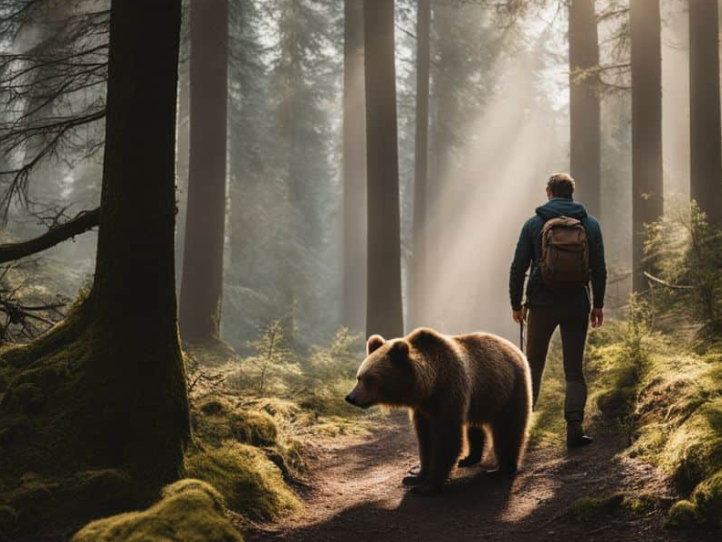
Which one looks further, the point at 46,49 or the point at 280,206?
the point at 280,206

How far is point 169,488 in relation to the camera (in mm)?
4378

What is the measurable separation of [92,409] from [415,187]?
27327mm

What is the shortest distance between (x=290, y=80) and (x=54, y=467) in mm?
30771

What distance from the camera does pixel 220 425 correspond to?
21.4 feet

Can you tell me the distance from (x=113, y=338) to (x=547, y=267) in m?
4.09

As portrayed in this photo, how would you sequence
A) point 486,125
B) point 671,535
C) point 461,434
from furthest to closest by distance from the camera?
1. point 486,125
2. point 461,434
3. point 671,535

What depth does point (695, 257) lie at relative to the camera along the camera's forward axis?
10.3 m

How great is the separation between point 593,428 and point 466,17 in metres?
33.9

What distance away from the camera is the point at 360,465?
7719mm

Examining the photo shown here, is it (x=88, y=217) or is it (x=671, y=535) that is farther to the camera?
(x=88, y=217)

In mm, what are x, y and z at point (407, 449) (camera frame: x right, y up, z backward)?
(608, -2287, -8697)

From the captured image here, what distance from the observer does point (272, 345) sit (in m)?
10.1

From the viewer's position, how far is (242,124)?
109 feet

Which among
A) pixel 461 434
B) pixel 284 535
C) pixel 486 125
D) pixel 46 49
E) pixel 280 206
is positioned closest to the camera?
pixel 284 535

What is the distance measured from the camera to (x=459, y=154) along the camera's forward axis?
44228mm

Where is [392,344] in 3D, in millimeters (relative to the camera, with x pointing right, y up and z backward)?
(283, -650, -6022)

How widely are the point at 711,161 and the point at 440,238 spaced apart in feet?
74.4

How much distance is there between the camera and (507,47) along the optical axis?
31329 mm

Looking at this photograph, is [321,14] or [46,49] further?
[321,14]

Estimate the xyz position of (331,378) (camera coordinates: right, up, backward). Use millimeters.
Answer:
(-607, -2293, -14473)

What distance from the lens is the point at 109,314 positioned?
546cm

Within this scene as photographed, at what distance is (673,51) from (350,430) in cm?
4098
